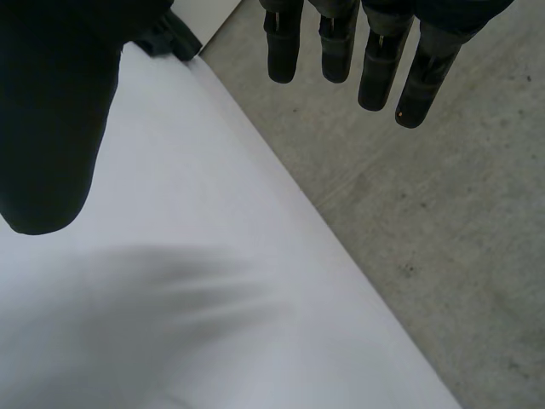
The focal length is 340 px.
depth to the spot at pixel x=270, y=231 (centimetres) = 44
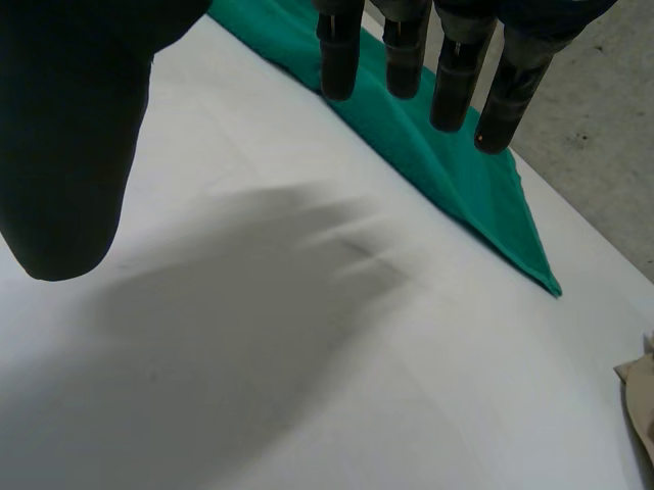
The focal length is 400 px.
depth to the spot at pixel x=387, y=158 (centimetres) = 33
